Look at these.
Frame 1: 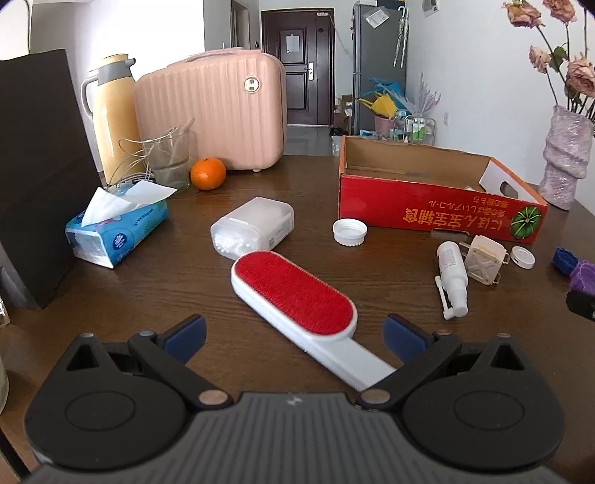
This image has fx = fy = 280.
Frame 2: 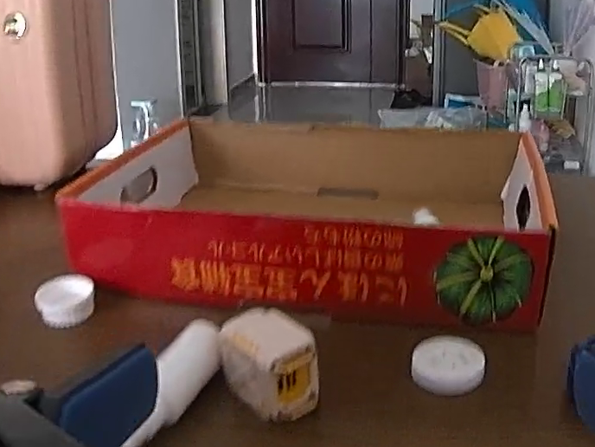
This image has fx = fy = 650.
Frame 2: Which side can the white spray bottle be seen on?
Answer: left
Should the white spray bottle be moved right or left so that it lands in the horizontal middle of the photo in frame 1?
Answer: left
